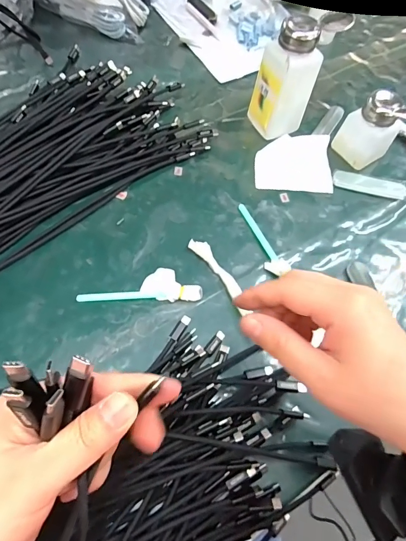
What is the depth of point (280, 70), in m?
0.383
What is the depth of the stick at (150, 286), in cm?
34.8
